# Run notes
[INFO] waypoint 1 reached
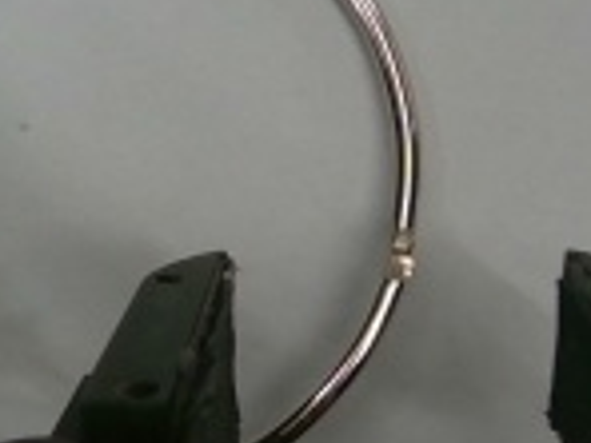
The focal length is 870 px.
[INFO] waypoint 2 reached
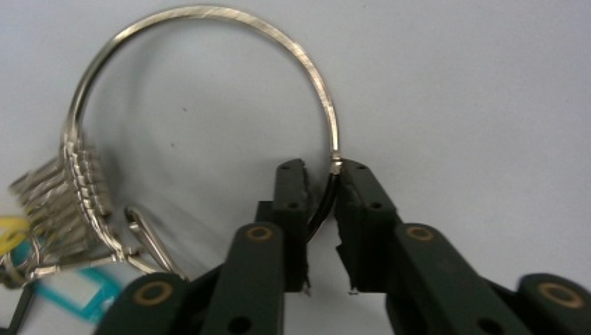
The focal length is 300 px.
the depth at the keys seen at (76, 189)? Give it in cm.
9.4
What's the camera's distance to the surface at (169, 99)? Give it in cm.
10.7
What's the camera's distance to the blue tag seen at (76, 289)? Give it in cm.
12.0
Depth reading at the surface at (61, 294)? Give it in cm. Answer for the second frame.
12.0
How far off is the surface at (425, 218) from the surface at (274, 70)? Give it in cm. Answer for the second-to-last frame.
3.1
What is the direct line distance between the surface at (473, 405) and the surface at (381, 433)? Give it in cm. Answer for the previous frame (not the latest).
1.4
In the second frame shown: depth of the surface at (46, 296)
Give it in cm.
12.0
